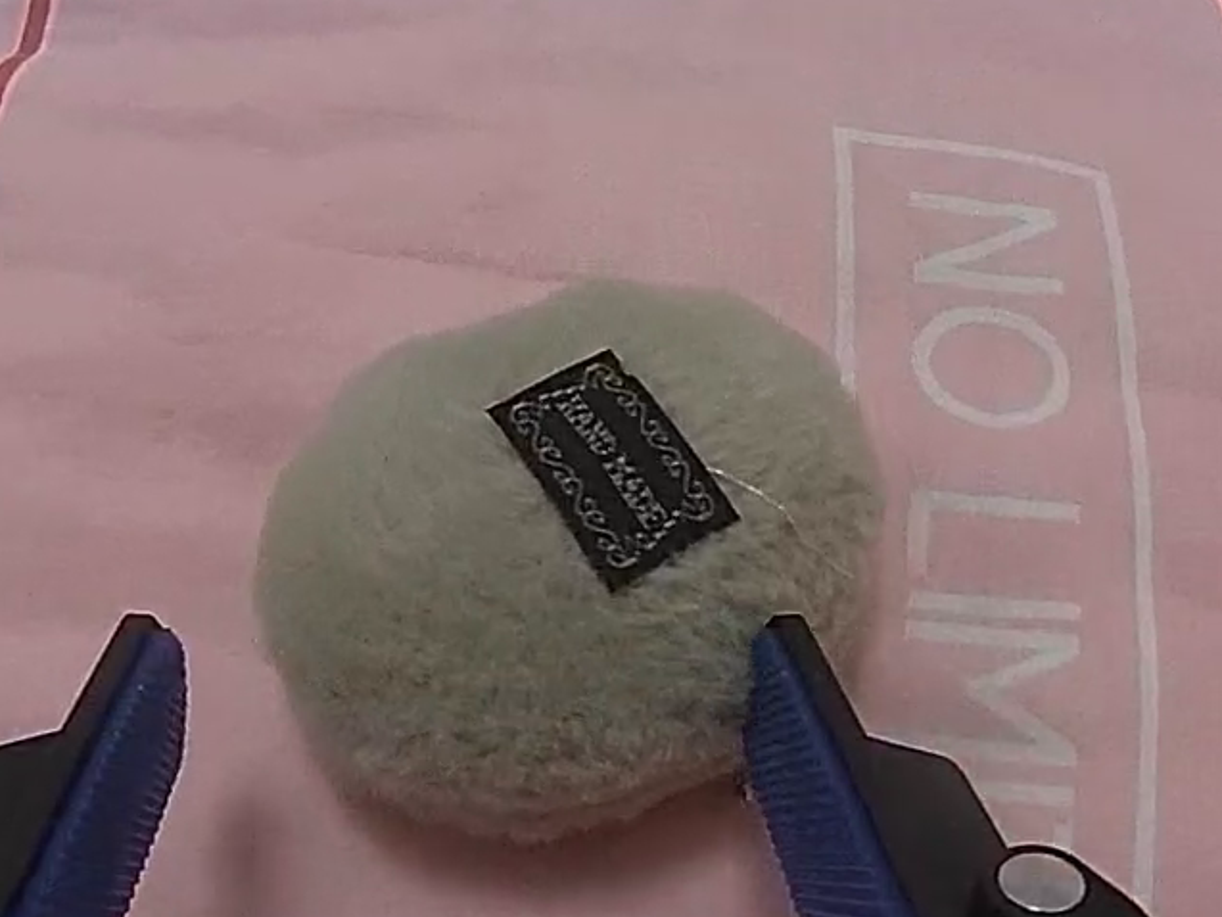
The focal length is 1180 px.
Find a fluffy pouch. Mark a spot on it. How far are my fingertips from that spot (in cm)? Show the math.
Where the fingertips would meet: at (473, 701), depth ~ 12.9 cm
Fluffy pouch: at (570, 580), depth ~ 11.5 cm
Ahead = object depth - fingertip depth = 11.5 - 12.9 = -1.4 cm
Right of the fingertips ~ 0.9 cm
Down from the fingertips ~ -1.6 cm
Straight-line distance = sqrt(ahead**2 + right**2 + down**2) = sqrt((-1.4)**2 + 0.9**2 + (-1.6)**2) = 2.3 cm
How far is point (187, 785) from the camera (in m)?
0.15
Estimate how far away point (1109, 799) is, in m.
0.13
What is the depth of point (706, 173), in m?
0.19
